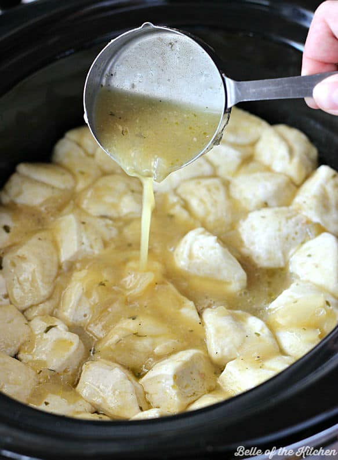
I'd like to know the width of the biscuit dough chunk at [31, 270]. No need to be exact. Reply in plain English.
Close to 34 mm.
Longest visible extent of the biscuit dough chunk at [31, 270]? No need to be exact. Reply in plain English.
I'd guess 50 mm.
Tell me the distance from the camera to the biscuit dough chunk at [31, 270]. No need to be exact. Reply in plain English.
I'd estimate 552 mm.
